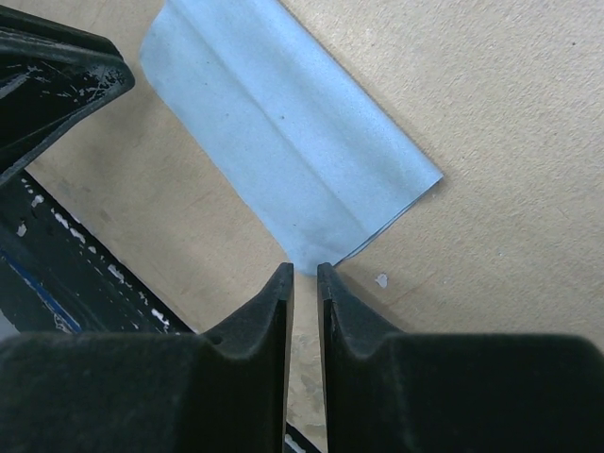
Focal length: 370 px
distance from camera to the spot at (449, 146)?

That's 13.1 centimeters.

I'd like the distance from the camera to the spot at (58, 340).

Close to 3.5 centimeters.

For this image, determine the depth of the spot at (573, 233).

12.1 centimeters or so.

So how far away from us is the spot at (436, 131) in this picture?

It's 13.1 centimeters away.

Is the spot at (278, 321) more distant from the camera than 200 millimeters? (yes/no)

No

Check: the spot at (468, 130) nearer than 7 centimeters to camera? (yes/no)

No

